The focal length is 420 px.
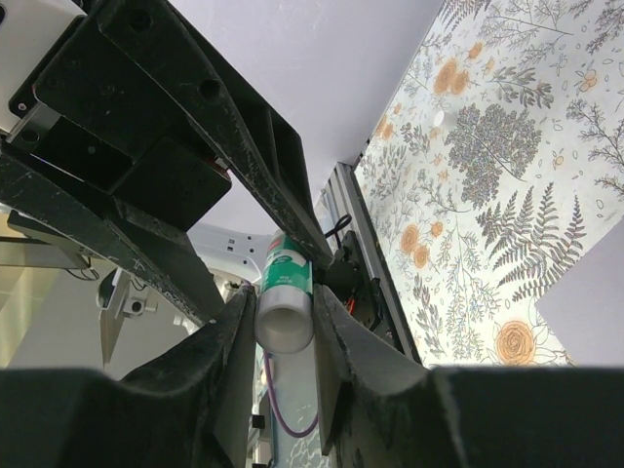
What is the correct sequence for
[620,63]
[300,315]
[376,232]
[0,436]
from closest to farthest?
[0,436], [300,315], [620,63], [376,232]

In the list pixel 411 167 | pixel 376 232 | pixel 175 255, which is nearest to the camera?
pixel 175 255

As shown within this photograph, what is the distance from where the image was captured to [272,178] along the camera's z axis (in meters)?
0.17

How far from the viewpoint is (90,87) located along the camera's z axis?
153 mm

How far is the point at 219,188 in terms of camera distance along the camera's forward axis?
19.0 centimetres

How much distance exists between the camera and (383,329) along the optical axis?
1.818ft

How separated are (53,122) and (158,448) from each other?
15.9 cm

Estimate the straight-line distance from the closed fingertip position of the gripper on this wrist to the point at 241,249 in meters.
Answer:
0.42

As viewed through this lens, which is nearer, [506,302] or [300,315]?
[300,315]

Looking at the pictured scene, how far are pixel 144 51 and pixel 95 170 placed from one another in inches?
2.29

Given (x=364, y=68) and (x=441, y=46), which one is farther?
(x=364, y=68)

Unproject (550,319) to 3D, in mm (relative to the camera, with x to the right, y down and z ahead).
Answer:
(185, 66, 337)

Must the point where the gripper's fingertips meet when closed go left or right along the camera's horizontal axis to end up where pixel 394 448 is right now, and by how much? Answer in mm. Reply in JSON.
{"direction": "right", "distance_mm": 18}

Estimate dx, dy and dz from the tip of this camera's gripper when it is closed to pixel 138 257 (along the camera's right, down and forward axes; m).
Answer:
(-0.062, -0.010, 0.023)

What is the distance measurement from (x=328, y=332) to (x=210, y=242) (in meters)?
0.47

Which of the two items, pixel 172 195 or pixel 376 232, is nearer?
pixel 172 195

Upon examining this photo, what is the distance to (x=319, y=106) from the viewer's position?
798 mm

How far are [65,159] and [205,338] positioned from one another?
0.12 m

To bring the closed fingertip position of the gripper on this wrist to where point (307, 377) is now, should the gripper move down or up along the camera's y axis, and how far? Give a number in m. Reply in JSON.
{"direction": "down", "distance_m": 0.238}

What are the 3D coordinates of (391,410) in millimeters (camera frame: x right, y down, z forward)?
(8, 17, 42)

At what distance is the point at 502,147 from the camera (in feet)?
1.43

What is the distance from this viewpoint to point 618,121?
1.068 feet

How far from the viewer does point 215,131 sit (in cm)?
15.2

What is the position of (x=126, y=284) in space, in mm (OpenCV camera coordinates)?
(-404, 109, 891)

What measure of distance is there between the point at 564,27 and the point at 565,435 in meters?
0.47

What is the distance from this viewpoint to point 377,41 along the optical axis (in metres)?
0.74

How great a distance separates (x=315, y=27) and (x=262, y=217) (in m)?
0.40
